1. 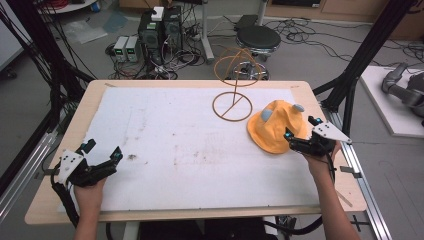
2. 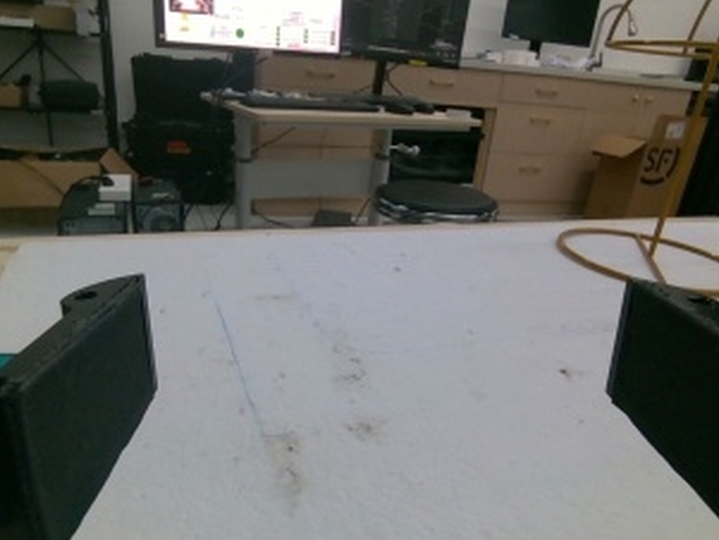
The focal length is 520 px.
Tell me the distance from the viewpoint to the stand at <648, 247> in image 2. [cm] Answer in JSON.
{"answer_cm": 53}

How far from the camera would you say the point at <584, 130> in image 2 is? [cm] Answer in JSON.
{"answer_cm": 305}

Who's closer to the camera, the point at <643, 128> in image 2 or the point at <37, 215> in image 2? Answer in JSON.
{"answer": "point at <37, 215> in image 2"}

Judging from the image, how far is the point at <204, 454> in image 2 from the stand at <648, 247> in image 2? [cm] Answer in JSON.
{"answer_cm": 49}

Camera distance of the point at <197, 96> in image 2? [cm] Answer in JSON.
{"answer_cm": 274}

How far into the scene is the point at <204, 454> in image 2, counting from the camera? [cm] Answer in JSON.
{"answer_cm": 20}

